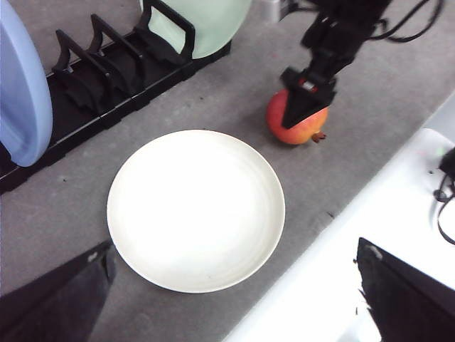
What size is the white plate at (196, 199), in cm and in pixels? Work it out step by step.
True size ≈ 20.2 cm
Opposite edges: (107, 211), (284, 211)
Apparent size = 284 - 107 = 177 px
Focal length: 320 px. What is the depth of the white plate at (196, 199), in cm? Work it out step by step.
Distance from the camera = focal length × true size / apparent size = 320 × 20.2 / 177 = 36.5 cm
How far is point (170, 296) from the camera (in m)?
0.343
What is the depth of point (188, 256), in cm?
36.3
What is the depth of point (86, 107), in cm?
43.4
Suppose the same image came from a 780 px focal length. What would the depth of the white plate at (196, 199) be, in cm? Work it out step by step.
Distance from the camera = focal length × true size / apparent size = 780 × 20.2 / 177 = 89.0 cm
